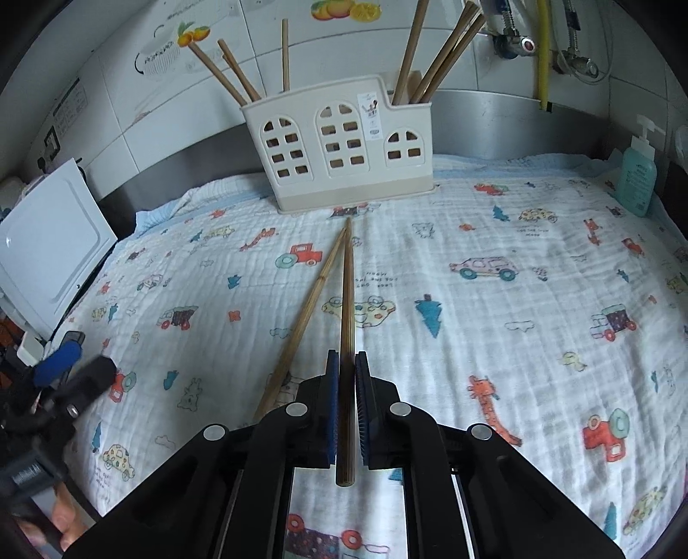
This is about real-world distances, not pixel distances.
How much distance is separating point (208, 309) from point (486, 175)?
1.213 feet

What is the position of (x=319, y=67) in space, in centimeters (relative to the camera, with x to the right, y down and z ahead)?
(-3.5, -33.6, 28.8)

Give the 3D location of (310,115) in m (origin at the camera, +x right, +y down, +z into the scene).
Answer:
(-0.032, -0.173, 0.217)

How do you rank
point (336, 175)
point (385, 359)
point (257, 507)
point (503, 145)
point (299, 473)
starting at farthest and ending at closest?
point (503, 145), point (336, 175), point (385, 359), point (299, 473), point (257, 507)

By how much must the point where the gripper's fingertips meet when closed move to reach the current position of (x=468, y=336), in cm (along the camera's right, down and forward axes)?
(7.7, -0.9, 2.3)

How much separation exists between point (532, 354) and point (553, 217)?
0.598 ft

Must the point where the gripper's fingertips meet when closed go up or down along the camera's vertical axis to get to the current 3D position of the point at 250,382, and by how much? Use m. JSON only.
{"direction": "down", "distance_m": 0.022}

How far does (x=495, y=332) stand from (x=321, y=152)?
0.759 ft

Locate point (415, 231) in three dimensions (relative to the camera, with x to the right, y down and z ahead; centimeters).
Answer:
(6.6, -5.7, 23.4)

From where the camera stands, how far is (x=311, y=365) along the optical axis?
161 millimetres

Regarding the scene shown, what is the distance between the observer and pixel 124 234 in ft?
1.608

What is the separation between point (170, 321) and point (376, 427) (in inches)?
9.00

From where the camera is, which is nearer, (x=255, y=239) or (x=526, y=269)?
(x=526, y=269)

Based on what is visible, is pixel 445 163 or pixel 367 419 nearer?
pixel 367 419

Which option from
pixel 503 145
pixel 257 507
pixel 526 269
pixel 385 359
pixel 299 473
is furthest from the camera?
pixel 503 145

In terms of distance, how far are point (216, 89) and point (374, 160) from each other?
317 millimetres

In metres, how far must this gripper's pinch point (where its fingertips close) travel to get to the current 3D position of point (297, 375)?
0.043

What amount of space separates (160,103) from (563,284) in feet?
2.063

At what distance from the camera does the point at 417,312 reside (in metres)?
0.171

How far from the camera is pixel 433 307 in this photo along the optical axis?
171 millimetres

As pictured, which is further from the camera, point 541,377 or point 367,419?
point 541,377

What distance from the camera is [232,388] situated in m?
0.159

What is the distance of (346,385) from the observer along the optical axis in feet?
0.382

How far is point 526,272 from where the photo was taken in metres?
0.175

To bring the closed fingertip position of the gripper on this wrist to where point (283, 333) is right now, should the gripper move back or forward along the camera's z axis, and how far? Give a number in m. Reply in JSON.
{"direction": "forward", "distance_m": 0.054}

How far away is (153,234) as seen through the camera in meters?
0.390

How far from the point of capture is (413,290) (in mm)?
184
